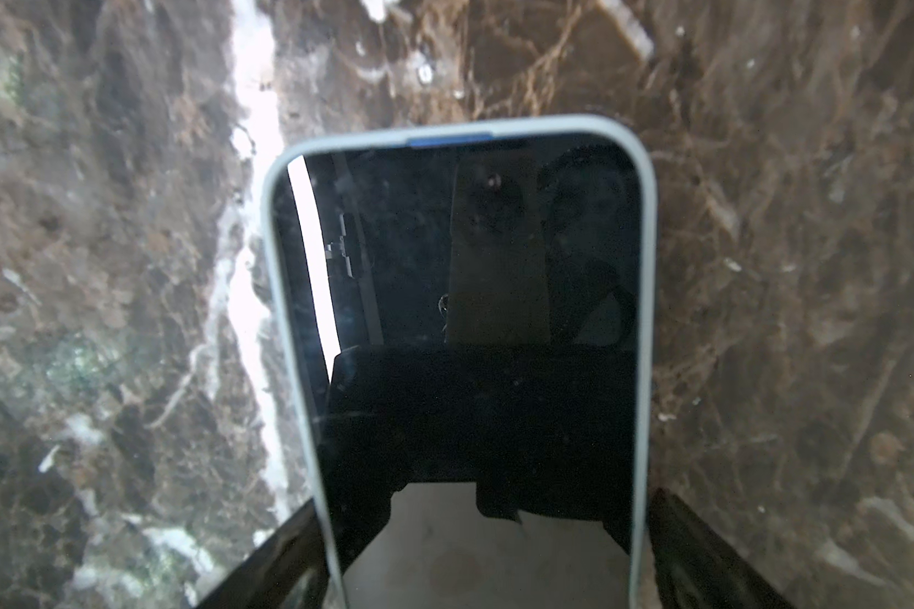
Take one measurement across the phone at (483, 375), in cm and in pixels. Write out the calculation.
Physical size ≈ 8.2 cm
Opposite edges: (290, 377), (650, 374)
Size in the image = √((650 - 290)² + (377 - 374)²) = 360 px
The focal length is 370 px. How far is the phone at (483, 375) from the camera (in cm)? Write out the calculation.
Depth = focal length × physical size / size in the image = 370 × 8.2 / 360 = 8.4 cm
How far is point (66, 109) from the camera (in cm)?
7.6
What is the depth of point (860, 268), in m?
0.083
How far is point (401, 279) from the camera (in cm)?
8.0
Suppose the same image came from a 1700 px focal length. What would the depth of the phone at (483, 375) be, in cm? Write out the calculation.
Depth = focal length × physical size / size in the image = 1700 × 8.2 / 360 = 38.7 cm
